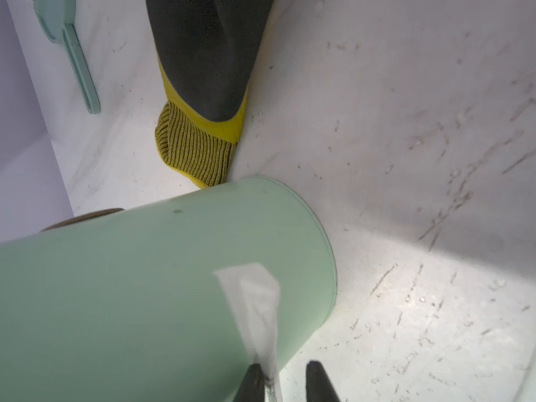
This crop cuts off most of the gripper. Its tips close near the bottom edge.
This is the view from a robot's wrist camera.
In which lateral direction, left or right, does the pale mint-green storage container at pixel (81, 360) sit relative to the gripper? left
